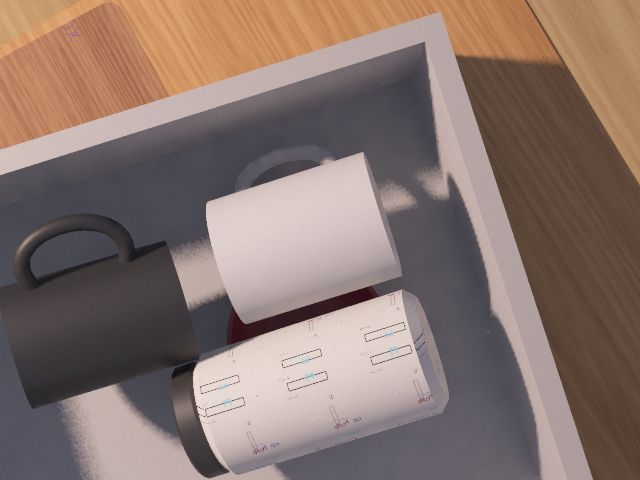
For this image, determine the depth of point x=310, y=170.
~786 mm
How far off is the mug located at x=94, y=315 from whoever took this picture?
~750 mm
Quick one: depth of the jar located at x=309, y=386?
~752 mm
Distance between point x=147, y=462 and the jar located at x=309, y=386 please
~161 mm
